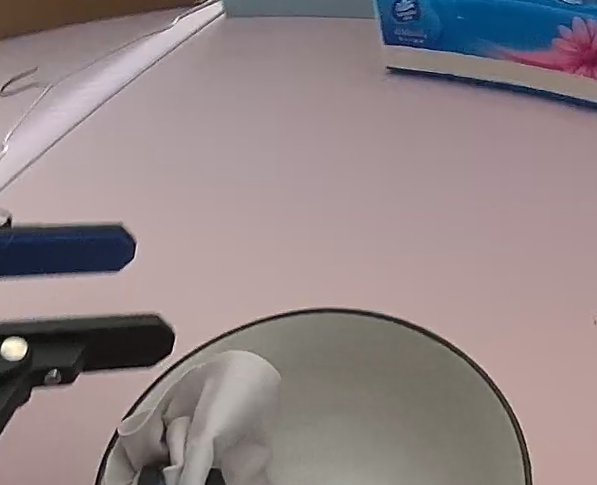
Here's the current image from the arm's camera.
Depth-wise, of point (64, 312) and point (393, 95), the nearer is point (64, 312).
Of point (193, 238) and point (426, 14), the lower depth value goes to point (193, 238).
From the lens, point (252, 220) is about 302 mm away.
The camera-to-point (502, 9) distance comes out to 323 mm.
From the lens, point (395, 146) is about 332 mm away.
